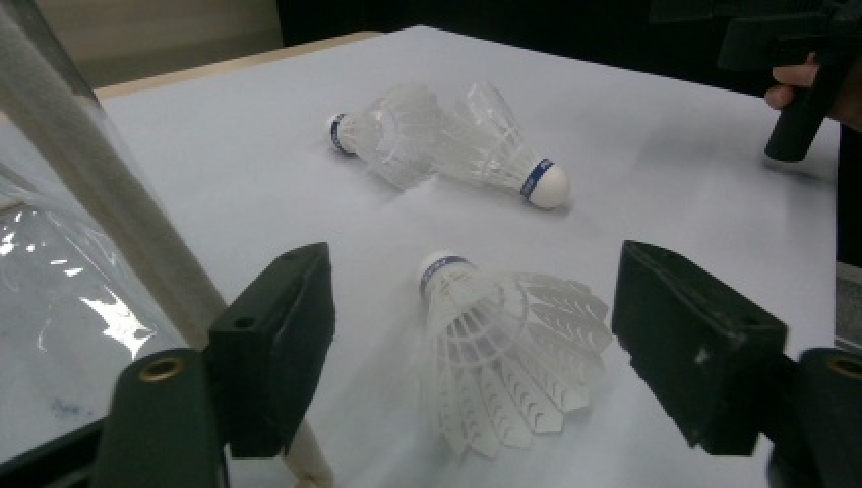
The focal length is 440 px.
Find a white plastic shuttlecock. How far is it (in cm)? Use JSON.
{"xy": [519, 334], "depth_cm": 17.8}
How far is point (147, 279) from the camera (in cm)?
7.3
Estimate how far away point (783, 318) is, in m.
0.204
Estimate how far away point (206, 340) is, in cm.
6.7
